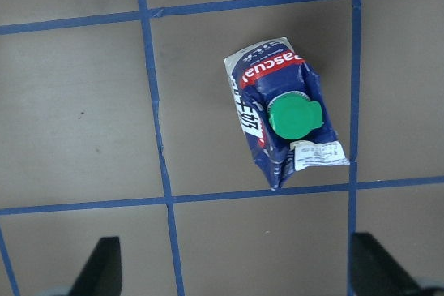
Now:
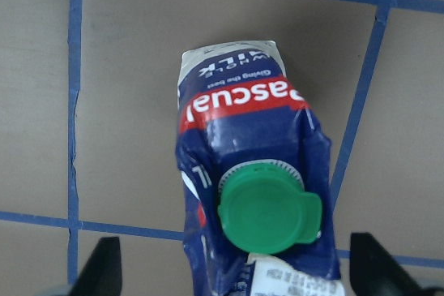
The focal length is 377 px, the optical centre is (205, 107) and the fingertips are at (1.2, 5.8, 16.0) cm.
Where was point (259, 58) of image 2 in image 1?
[275, 44]
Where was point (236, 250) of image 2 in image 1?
[282, 140]
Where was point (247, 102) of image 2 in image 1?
[273, 66]
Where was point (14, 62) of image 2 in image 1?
[112, 90]
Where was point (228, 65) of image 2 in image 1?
[259, 52]
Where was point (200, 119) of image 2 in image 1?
[251, 80]
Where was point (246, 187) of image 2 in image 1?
[281, 106]
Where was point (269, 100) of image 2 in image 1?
[284, 62]
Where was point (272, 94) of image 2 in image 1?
[285, 59]
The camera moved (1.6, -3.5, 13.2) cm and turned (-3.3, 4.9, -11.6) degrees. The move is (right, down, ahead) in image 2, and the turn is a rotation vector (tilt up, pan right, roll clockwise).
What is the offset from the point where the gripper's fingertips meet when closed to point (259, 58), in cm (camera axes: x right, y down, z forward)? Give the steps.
Same point in image 1: (275, 44)
Lens distortion: small
With the camera's turn undone = (275, 44) rotated by (3.3, -4.9, 11.6) degrees = (256, 35)
Shift in y = 35 − 58 = -23 px
Pixels from centre = 35 − 107 = -72 px
Depth = (focal length × move down − pixels from centre × move ahead) ÷ shift = (377 × (-3.5) − (-72) × 13.2) ÷ (-23) = (-1319.5 − (-950.4)) ÷ (-23) = -369.1 ÷ (-23) = 16.0 cm
Right of the camera = (x − centre x) × depth ÷ focal length = (259 − 205) × 16.0 ÷ 377 = 2.3 cm
Down from the camera = (y − centre y) × depth ÷ focal length = (58 − 107) × 16.0 ÷ 377 = -2.1 cm
From the fingertips = (right, down, depth) − fingertips = (2.3, -2.1, 16.0) − (1.2, 5.8, 16.0) = (1.1, -7.9, 0.0) cm
If I closed now, would that point be between the fingertips? no
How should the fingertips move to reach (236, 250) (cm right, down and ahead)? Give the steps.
Same point in image 1: (282, 140)
Lens distortion: small
With the camera's turn undone = (282, 140) rotated by (3.3, -4.9, 11.6) degrees = (243, 129)
Shift in y = 129 − 250 = -121 px
Pixels from centre = 129 − 107 = 22 px
Depth = (focal length × move down − pixels from centre × move ahead) ÷ shift = (377 × (-3.5) − 22 × 13.2) ÷ (-121) = (-1319.5 − 290.4) ÷ (-121) = -1609.9 ÷ (-121) = 13.3 cm
Right of the camera = (x − centre x) × depth ÷ focal length = (236 − 205) × 13.3 ÷ 377 = 1.1 cm
Down from the camera = (y − centre y) × depth ÷ focal length = (250 − 107) × 13.3 ÷ 377 = 5.0 cm
From the fingertips = (right, down, depth) − fingertips = (1.1, 5.0, 13.3) − (1.2, 5.8, 16.0) = (-0.1, -0.8, -2.7) cm
If I closed now, would that point be between the fingertips? maybe
